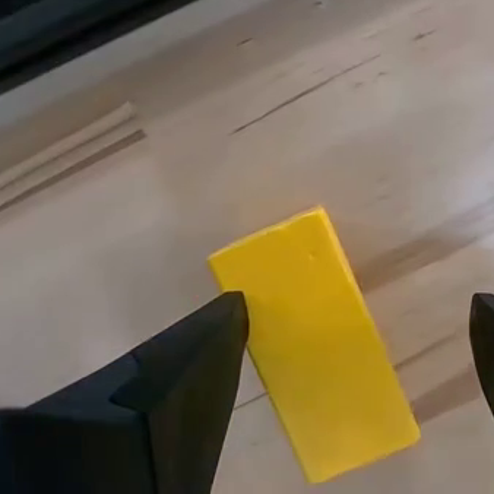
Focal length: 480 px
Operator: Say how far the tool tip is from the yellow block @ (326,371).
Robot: 15 millimetres
